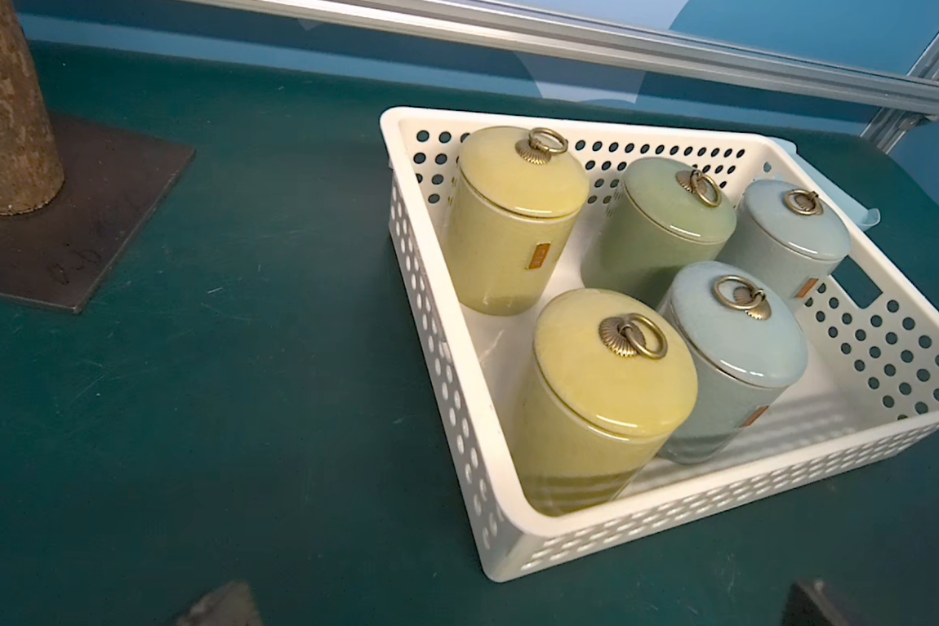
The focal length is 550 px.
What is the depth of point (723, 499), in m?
0.277
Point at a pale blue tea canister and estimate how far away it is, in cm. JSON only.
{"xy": [737, 324], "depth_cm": 27.0}
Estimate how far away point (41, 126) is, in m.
0.284
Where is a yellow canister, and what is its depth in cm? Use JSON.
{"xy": [611, 375], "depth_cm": 22.9}
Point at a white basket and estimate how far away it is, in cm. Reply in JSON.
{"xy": [470, 357], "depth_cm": 22.4}
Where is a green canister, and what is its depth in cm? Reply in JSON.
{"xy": [672, 215], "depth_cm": 33.0}
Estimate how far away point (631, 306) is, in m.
0.257
